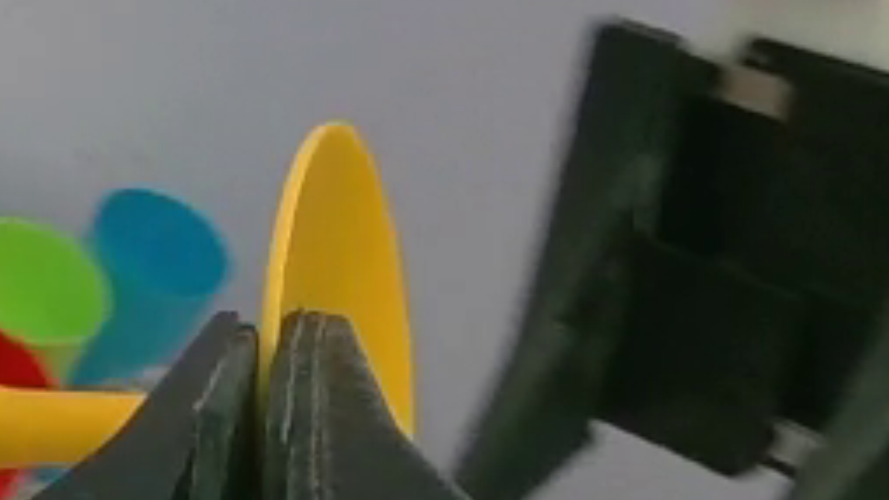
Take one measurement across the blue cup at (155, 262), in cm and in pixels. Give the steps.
Actual size ≈ 9.9 cm
Edges: (142, 370), (164, 197)
Size in pixels = √((164 - 142)² + (370 - 197)²) = 174 px
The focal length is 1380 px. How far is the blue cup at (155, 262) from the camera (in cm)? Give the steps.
Depth = focal length × actual size / size in pixels = 1380 × 9.9 / 174 = 78.5 cm
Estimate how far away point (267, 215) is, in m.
0.898
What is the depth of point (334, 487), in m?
0.094
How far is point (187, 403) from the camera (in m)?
0.113
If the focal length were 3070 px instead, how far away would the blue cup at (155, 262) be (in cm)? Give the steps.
Depth = focal length × actual size / size in pixels = 3070 × 9.9 / 174 = 174.7 cm
